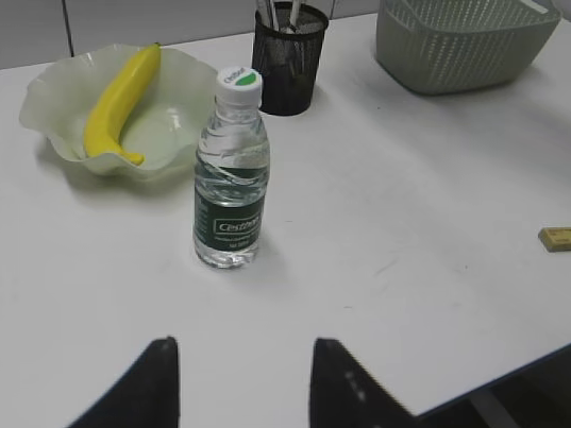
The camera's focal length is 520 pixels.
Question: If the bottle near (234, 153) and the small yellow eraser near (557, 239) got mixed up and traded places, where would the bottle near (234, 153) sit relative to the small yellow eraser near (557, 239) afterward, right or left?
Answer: right

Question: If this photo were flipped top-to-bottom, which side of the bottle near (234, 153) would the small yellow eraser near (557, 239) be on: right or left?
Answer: right

